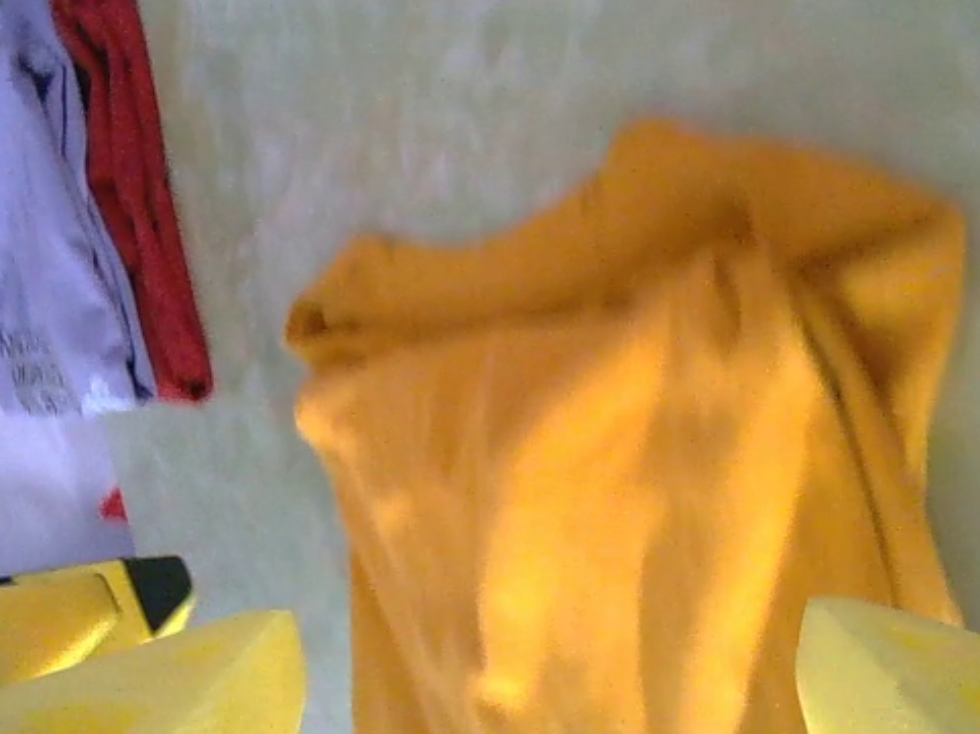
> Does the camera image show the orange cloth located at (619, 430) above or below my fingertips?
above
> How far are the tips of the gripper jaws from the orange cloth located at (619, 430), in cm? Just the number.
6.0
